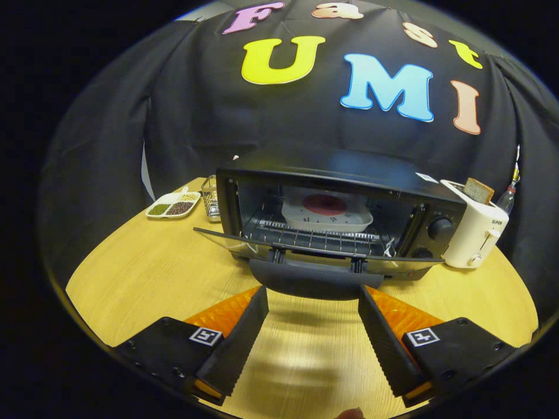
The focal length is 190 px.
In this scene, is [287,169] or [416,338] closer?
[416,338]

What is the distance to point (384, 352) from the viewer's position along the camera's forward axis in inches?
2.40

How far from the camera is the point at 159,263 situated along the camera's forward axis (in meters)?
0.309

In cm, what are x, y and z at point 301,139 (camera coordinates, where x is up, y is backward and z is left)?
(29.8, -66.1, -7.0)

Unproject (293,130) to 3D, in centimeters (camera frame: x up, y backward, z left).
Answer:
(33.7, -65.1, -3.8)

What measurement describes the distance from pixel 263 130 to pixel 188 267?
0.600m

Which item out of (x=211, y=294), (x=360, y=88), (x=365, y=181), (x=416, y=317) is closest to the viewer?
(x=416, y=317)

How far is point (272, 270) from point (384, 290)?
208mm

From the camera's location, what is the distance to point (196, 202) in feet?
1.646

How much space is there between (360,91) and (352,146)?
0.840 feet

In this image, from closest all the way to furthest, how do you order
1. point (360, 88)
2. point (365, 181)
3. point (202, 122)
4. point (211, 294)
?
point (365, 181) → point (211, 294) → point (360, 88) → point (202, 122)

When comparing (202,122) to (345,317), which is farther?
(202,122)

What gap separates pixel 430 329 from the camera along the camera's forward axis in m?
0.051

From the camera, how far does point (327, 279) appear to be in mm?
137

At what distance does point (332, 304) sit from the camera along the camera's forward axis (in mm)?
230

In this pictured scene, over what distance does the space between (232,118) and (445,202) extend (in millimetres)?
762

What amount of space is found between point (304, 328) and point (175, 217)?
41.9 cm

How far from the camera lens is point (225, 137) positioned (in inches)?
28.23

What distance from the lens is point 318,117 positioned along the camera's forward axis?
0.608 metres

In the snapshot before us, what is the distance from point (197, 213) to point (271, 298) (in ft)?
1.061

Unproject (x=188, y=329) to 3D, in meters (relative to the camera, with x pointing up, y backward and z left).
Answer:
(-0.068, -0.071, 0.052)

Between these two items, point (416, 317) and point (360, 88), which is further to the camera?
point (360, 88)

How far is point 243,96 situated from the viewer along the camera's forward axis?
2.029ft
